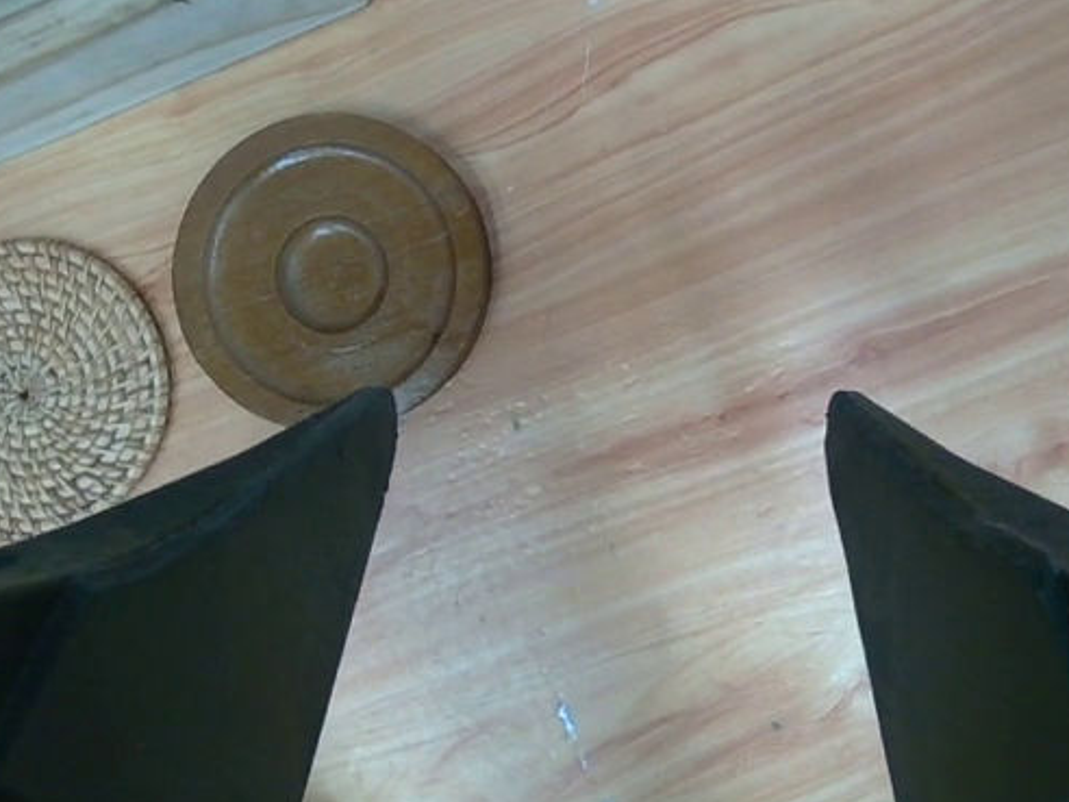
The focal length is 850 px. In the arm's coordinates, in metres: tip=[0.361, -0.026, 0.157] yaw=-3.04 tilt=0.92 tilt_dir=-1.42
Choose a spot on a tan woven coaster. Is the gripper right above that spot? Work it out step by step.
Tan woven coaster: at (64, 383)
Spot straight below the gripper: (647, 382)
Error right in the picture ≈ -0.207 m
Error up in the picture ≈ -0.002 m
Picture right, in the arm's axes = (cos(yaw), sin(yaw)) = (cos(-3.04), sin(-3.04)) = (-0.995, -0.101)
Picture up, in the arm's axes = (-sin(yaw), cos(yaw)) = (0.101, -0.995)
Move = error right * picture right + error up * picture up = -0.207 * (-0.995, -0.101) + (-0.002) * (0.101, -0.995) = (0.206, 0.023) m
Goal = tip + move = (0.361, -0.026) + (0.206, 0.023) = (0.567, -0.003) m
Length of the move = sqrt(0.206^2 + 0.023^2) = 0.207 m
Lined up (within 0.02 m)? 0.207 >= 0.02, so no
